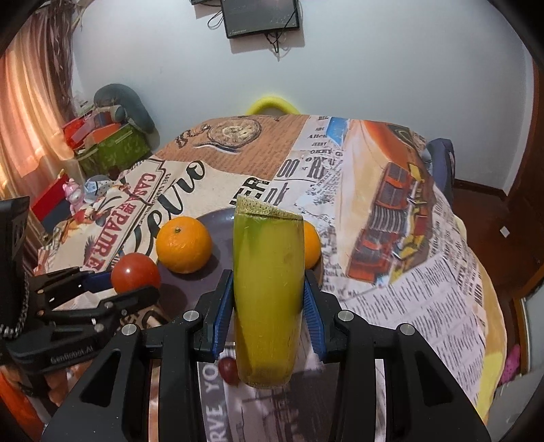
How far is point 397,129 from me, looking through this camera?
41 cm

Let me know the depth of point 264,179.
37 cm

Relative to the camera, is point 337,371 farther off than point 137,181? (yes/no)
No

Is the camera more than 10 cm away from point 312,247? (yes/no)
Yes

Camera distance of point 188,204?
34 cm

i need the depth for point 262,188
35 cm

